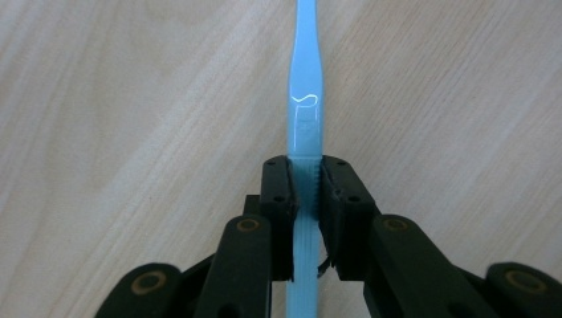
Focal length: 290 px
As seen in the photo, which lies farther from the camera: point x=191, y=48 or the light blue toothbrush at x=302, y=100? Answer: point x=191, y=48
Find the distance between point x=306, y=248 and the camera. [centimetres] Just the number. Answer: 9.8
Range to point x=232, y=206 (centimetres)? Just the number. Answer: 12.4
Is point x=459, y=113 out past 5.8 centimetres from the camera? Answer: yep
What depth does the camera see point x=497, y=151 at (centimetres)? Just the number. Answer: 12.0
